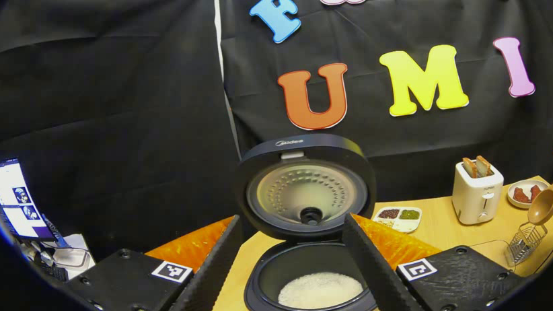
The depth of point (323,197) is 33.3 cm.
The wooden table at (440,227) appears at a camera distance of 42.5 cm.
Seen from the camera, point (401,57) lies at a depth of 62.9 cm.
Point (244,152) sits 109.4 cm from the camera.
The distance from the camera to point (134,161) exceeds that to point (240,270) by 20.6 cm.
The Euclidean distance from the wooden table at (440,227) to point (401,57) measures 68.7 cm.
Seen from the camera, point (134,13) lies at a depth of 56.9 cm.
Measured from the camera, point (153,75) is 72.6 cm away.
